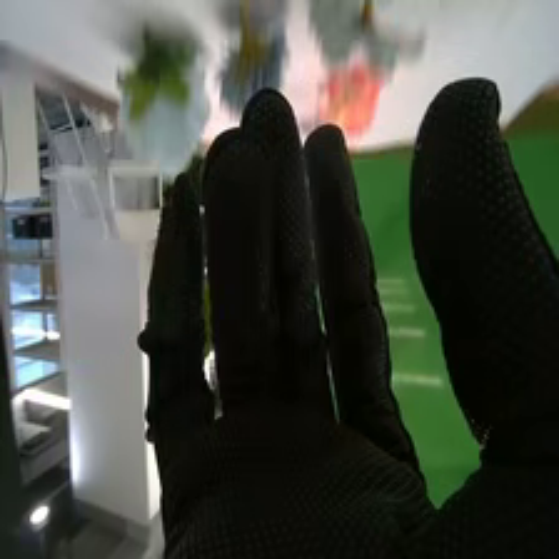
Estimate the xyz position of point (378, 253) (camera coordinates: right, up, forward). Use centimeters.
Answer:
(41.3, 5.9, 121.3)

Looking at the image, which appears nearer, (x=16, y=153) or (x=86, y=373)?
(x=16, y=153)

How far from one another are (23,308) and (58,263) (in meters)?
1.66

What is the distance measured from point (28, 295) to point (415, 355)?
4848 millimetres

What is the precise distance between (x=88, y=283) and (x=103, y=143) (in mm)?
814

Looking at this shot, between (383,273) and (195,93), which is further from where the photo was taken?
(383,273)

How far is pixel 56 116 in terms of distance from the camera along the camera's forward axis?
261.6cm

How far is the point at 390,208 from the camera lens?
1.19m

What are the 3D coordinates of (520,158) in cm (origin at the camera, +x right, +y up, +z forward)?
(86.4, 24.3, 101.3)

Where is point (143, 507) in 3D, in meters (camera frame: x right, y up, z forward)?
(-1.370, -1.281, 2.765)

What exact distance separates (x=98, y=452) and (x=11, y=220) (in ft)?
7.28

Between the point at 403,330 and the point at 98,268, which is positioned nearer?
the point at 403,330

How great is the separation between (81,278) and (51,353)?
5.408ft

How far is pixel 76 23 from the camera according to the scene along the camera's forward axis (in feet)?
0.47

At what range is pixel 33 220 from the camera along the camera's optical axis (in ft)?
11.49

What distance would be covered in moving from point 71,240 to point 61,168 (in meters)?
0.40

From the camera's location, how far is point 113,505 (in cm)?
285.2

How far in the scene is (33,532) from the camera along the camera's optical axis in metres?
2.97

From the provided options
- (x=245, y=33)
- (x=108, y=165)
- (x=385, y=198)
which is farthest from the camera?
(x=108, y=165)

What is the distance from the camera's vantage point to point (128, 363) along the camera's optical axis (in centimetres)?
269.7

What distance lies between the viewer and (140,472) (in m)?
2.75

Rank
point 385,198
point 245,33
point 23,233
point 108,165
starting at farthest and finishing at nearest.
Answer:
point 23,233 > point 108,165 > point 385,198 > point 245,33

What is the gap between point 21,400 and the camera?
4060mm
